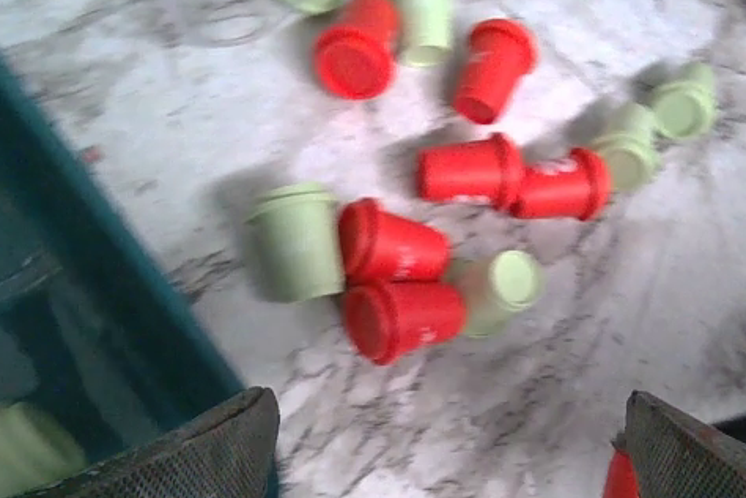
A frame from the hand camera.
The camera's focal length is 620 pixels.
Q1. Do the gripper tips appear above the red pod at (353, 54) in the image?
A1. No.

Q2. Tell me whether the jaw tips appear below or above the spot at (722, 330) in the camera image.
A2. The jaw tips appear below the spot at (722, 330) in the camera image.

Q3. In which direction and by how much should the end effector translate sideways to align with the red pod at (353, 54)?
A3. From here, 3.8cm left.

